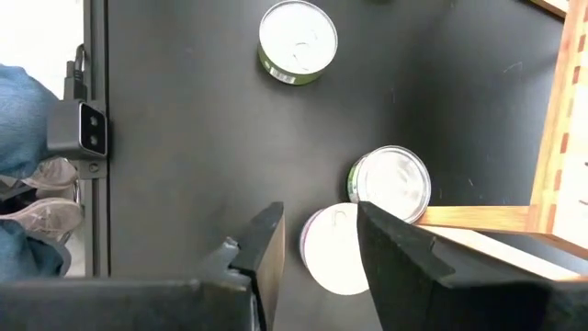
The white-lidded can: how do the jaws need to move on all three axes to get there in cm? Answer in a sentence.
Your fingertips get to the white-lidded can if you move the hand 2.8 cm to the right, 11.8 cm down and 13.8 cm forward.
